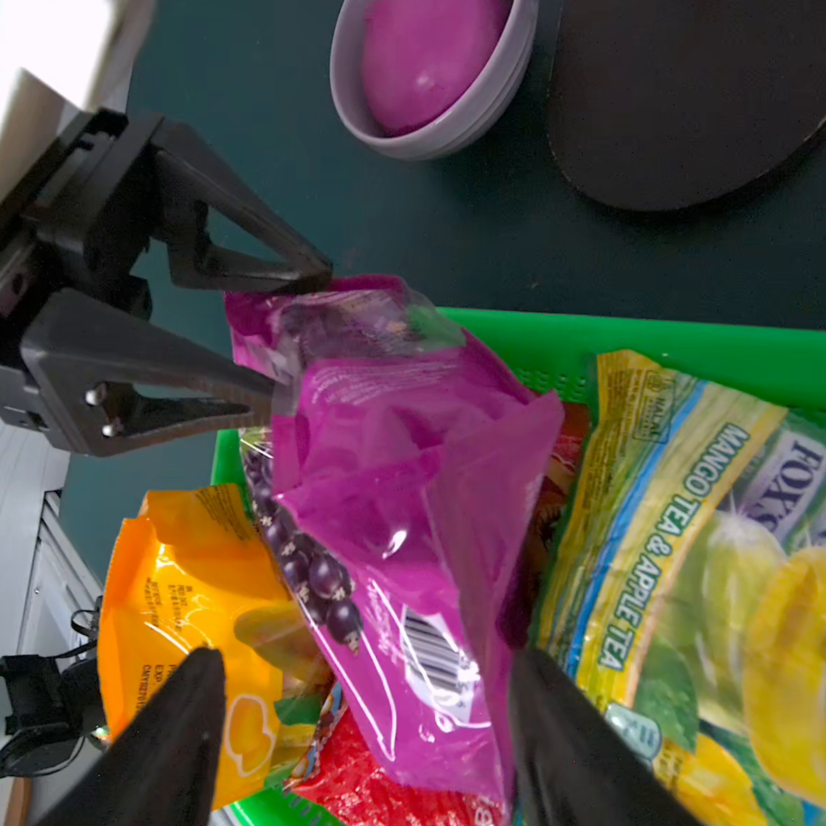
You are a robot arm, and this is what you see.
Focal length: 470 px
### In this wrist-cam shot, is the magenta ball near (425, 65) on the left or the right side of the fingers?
right

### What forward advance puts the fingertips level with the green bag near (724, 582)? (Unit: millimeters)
36 millimeters

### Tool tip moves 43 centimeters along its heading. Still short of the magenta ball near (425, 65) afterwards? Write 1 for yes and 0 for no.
0

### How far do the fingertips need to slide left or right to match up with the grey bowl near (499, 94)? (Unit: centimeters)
right 7.4 centimeters

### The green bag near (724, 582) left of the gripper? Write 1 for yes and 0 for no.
0

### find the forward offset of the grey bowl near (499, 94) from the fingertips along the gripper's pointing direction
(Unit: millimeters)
227 millimeters

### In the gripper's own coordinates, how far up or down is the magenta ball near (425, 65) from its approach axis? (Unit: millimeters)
up 128 millimeters

